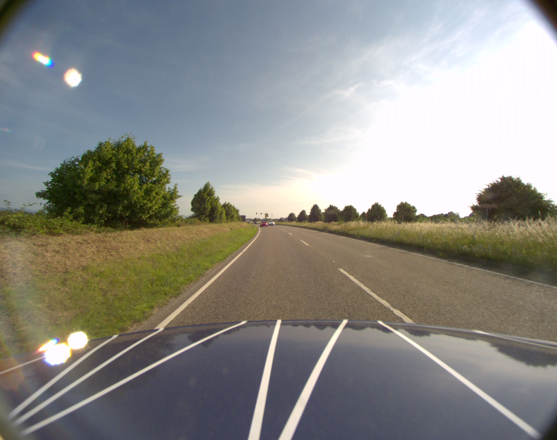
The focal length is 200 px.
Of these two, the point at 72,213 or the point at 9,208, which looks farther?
the point at 72,213

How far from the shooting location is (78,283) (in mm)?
3809

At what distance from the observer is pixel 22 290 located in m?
3.11

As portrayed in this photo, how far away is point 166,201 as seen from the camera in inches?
456

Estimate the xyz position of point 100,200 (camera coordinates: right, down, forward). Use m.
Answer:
(-8.49, -1.01, 9.29)

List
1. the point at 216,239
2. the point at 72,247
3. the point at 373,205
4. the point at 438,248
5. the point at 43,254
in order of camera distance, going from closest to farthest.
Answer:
the point at 43,254 → the point at 72,247 → the point at 438,248 → the point at 216,239 → the point at 373,205

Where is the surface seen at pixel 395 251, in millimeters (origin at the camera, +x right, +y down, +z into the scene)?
(5608, 1413, 9447)

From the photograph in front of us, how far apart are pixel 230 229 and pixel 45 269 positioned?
608 inches

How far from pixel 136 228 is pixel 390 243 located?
13.7m

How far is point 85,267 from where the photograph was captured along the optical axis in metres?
4.30

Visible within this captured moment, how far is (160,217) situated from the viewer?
34.9 ft

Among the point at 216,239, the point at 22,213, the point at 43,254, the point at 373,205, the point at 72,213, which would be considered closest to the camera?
the point at 43,254

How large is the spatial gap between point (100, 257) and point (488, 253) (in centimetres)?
1127

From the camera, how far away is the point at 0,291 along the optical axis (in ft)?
9.59

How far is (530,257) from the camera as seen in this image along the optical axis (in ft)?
17.4

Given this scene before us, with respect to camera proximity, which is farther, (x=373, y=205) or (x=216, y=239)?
(x=373, y=205)

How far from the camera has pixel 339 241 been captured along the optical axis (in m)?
14.4

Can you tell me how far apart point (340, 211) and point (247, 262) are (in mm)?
63662

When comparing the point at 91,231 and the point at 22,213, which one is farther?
the point at 91,231

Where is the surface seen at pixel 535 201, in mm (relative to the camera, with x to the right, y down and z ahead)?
(26075, -2125, 19906)

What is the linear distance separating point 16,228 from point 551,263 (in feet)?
45.7

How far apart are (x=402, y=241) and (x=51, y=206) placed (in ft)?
56.2

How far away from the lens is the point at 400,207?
39159 millimetres
